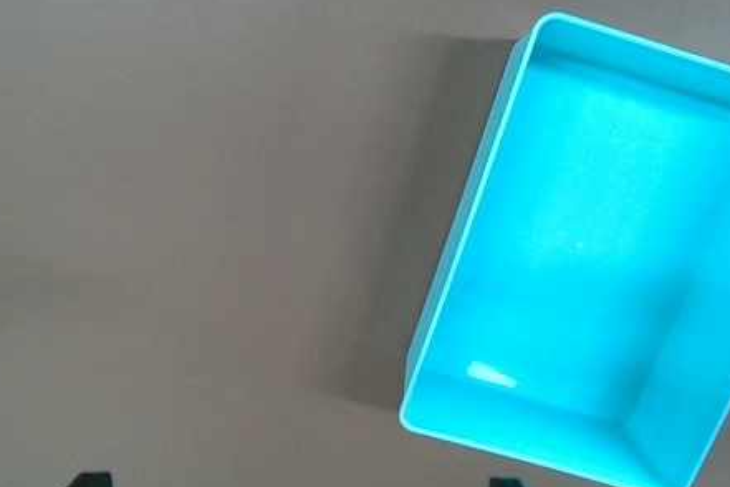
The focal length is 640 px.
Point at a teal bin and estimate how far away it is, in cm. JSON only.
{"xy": [651, 192], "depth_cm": 54.1}
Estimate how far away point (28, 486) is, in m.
0.64
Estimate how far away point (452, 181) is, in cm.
54.7
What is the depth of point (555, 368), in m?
0.59
